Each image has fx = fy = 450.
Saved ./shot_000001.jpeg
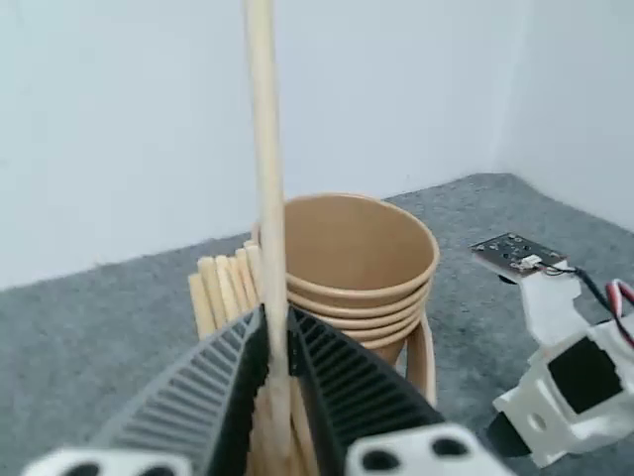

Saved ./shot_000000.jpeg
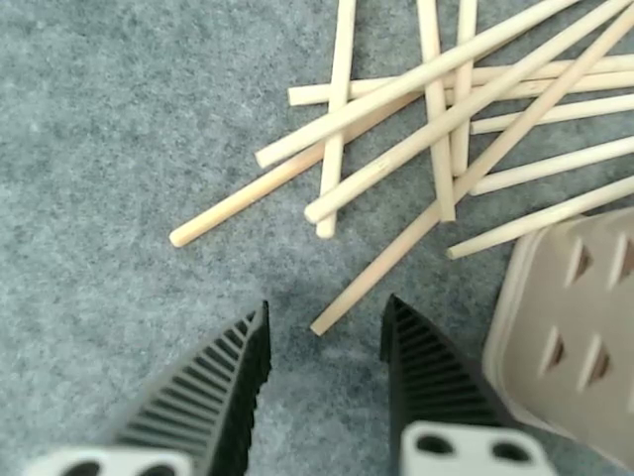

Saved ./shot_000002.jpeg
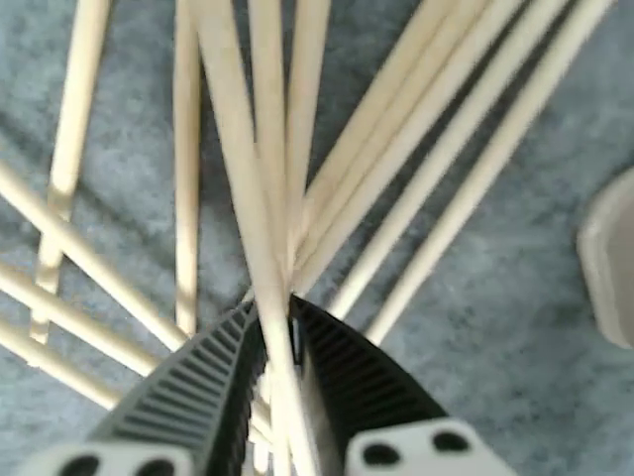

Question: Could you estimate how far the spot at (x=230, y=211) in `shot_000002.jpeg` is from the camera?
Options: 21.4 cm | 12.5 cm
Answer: 12.5 cm

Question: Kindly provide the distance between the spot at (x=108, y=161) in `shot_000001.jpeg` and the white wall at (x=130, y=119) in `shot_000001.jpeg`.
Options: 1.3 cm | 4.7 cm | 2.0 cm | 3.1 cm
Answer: 4.7 cm

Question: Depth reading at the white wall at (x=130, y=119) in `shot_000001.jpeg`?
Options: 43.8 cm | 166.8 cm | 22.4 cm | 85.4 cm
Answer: 43.8 cm

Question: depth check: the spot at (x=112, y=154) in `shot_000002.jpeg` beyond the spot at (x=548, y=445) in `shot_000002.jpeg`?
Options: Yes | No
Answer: No

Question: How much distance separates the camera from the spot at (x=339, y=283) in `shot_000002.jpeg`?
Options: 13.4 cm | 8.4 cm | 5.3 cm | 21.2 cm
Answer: 13.4 cm

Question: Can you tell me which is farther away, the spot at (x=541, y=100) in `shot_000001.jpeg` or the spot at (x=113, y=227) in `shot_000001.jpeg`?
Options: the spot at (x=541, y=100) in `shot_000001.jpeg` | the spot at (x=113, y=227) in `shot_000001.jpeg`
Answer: the spot at (x=541, y=100) in `shot_000001.jpeg`

